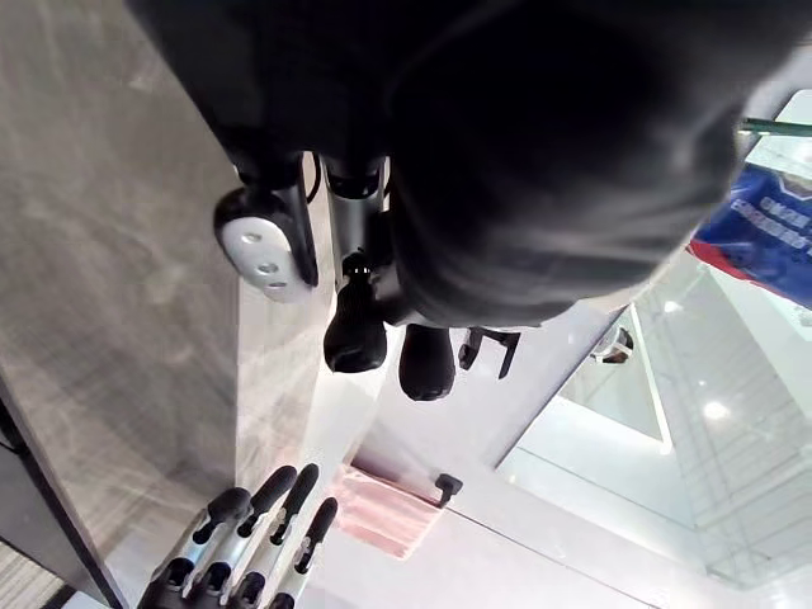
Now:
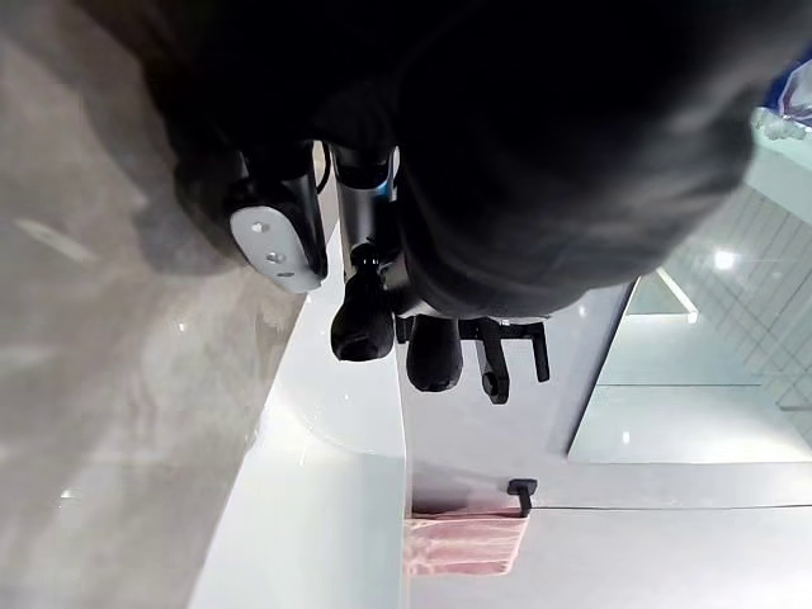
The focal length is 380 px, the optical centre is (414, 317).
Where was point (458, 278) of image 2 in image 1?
on the gripper
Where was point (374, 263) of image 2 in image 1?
moved
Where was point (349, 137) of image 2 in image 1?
on the gripper
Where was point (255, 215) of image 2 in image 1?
moved
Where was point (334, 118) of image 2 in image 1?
on the gripper
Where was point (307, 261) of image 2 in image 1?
on the gripper
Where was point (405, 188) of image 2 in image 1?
on the gripper
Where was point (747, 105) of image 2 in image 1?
on the gripper
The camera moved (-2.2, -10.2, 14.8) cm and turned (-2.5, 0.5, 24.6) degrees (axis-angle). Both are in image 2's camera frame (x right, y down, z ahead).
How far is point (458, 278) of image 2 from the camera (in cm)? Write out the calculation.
In image 1: it moves with the camera, so can't triangulate
Estimated depth: about 6.9 cm
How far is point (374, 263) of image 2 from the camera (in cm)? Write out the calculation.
In image 1: it moved, so can't triangulate
Estimated depth: about 11.4 cm
